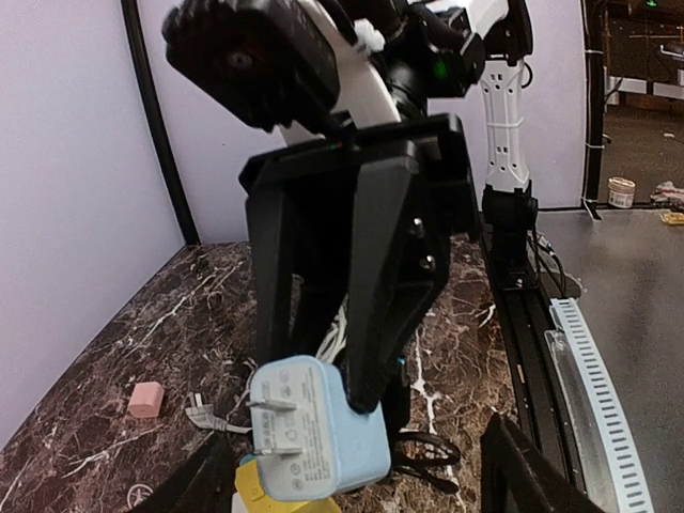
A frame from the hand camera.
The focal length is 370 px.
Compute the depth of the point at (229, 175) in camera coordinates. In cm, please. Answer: 87.9cm.
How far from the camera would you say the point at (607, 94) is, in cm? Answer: 55.8cm.
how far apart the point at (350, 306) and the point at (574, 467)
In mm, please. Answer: 334mm.
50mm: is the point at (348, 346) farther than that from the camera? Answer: Yes.
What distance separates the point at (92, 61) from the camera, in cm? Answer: 60.8cm.
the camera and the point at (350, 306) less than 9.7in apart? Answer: Yes.
